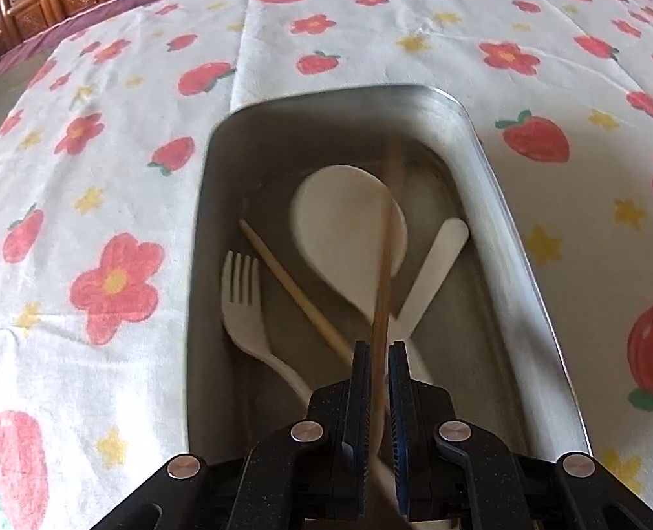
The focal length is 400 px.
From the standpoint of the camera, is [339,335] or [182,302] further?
[182,302]

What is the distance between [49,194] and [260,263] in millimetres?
209

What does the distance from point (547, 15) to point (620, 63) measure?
10.4 cm

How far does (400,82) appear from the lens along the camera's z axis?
26.9 centimetres

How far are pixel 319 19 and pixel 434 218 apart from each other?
0.27m

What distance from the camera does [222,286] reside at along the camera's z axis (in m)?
0.17

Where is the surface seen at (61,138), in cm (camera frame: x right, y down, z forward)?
(-25.4, -11.4, 29.9)

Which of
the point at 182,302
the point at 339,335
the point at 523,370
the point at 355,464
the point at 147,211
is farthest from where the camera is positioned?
the point at 147,211

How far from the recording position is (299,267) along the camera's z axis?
0.644ft

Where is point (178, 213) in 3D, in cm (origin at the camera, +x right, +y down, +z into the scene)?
(-9.0, -3.0, 22.8)

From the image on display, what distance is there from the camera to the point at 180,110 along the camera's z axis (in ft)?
0.93

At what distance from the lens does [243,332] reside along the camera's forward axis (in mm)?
166

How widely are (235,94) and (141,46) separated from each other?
0.21 metres

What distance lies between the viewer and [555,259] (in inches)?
7.19

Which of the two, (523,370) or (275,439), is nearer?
(275,439)

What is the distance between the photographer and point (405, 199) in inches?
8.24

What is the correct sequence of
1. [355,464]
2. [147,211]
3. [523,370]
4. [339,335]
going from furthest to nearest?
[147,211]
[339,335]
[523,370]
[355,464]

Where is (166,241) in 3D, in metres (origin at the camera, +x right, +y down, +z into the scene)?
(-0.094, -0.013, 0.219)

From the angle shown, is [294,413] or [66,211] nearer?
[294,413]

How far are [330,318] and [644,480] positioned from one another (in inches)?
6.78

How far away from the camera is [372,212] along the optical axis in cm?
18.0

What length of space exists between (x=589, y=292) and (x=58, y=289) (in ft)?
1.01

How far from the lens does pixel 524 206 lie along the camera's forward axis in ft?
0.66
